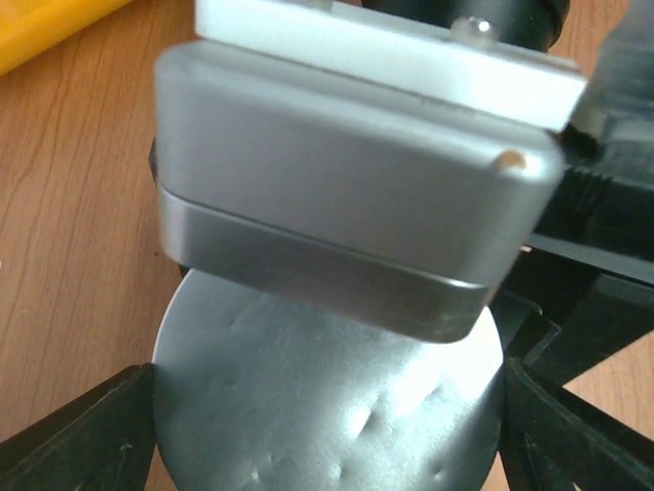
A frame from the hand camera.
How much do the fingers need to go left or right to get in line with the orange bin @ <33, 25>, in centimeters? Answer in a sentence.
Centering the tool tip on the orange bin @ <33, 25> calls for a sideways translation of 13.0 centimeters left.

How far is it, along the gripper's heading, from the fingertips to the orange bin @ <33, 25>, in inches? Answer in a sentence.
Projected onto the approach axis, the distance from the fingertips to the orange bin @ <33, 25> comes to 5.0 inches.

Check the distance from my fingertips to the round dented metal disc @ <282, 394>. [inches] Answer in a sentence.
The gap from the gripper tips to the round dented metal disc @ <282, 394> is around 0.5 inches.

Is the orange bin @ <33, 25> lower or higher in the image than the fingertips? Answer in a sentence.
The orange bin @ <33, 25> is higher in the image.

